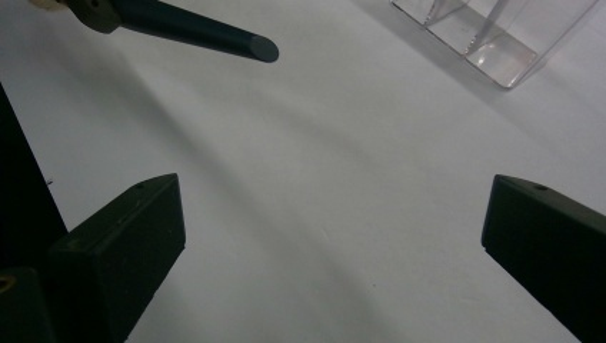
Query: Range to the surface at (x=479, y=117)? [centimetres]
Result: 21.8 cm.
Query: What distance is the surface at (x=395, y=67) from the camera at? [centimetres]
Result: 23.6 cm.
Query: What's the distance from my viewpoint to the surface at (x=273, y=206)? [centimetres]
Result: 17.9 cm.
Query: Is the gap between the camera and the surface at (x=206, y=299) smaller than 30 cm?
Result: Yes.
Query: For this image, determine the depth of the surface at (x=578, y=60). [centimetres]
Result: 25.1 cm.
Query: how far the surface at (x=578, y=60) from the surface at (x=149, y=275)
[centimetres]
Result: 33.5 cm.
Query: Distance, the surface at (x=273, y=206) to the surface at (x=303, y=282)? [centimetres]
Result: 4.5 cm.
